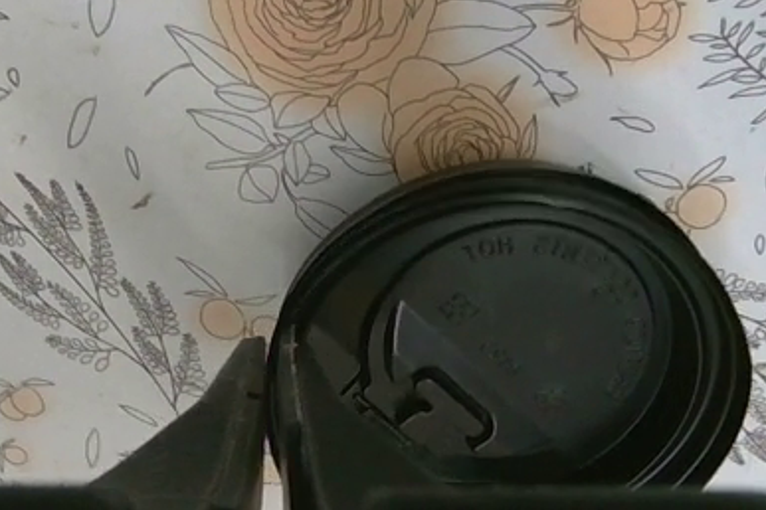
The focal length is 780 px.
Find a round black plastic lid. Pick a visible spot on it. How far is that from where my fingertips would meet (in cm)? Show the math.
Where the fingertips would meet: at (272, 353), depth ≈ 14.9 cm
Round black plastic lid: at (519, 319), depth ≈ 15.6 cm
Forward = object depth − fingertip depth = 15.6 − 14.9 = 0.7 cm
Right of the fingertips ≈ 4.9 cm
Down from the fingertips ≈ -0.6 cm
Total distance = √(forward² + right² + down²) = √(0.7² + 4.9² + (-0.6)²) = 5.0 cm
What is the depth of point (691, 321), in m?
0.153
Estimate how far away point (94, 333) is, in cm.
19.1
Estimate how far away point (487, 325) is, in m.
0.158
